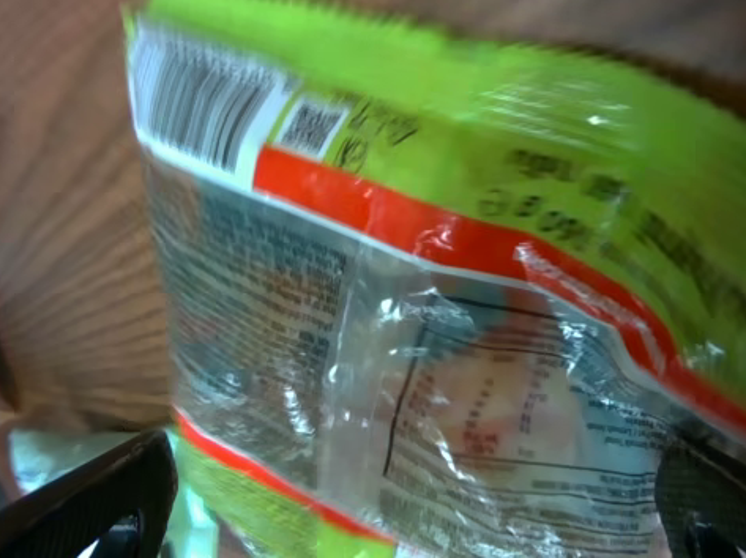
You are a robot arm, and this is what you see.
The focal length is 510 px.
Input: Report the horizontal and vertical correction that brings the gripper in line with the packet at (514,271). Use mm. No need to be exact. Positive means right and up.
Output: (17, 36)
Input: Distance of the packet at (514,271) from the lens in mm? No need to be exact.
Output: 83
